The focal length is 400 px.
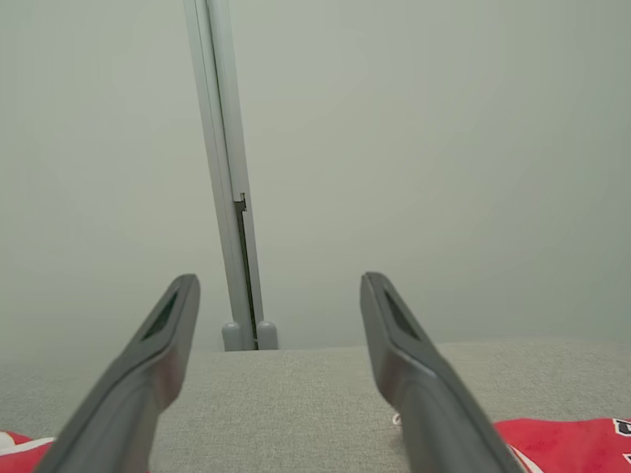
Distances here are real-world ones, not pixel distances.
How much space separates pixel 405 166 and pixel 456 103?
129 millimetres

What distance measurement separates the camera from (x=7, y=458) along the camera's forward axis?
26.1 centimetres

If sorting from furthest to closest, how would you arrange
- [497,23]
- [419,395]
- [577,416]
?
1. [497,23]
2. [577,416]
3. [419,395]

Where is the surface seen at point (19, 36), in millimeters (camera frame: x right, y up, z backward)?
(-507, 345, -606)

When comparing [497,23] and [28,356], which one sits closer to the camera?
[497,23]

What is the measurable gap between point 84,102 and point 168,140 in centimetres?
16.1

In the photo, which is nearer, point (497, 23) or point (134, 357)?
point (134, 357)

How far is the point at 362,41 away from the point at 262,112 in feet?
0.65

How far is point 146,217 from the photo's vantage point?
72.0cm

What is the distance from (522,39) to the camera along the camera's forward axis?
64.1cm

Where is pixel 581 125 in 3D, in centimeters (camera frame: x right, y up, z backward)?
(43.2, 18.3, -68.3)

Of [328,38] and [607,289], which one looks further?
[607,289]

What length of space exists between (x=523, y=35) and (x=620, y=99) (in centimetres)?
19.2

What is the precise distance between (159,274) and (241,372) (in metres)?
0.41

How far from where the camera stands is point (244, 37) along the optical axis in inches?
24.93

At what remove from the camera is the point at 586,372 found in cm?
41.3

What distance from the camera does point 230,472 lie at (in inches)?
11.57

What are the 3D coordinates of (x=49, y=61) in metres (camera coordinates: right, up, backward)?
(-0.460, 0.303, -0.623)

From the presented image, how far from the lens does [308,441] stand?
1.053 ft

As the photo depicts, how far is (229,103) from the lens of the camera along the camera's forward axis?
66.3cm

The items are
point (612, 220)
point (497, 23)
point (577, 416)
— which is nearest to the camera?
point (577, 416)

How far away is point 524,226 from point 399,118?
29.2 cm

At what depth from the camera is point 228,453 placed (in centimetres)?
31.2
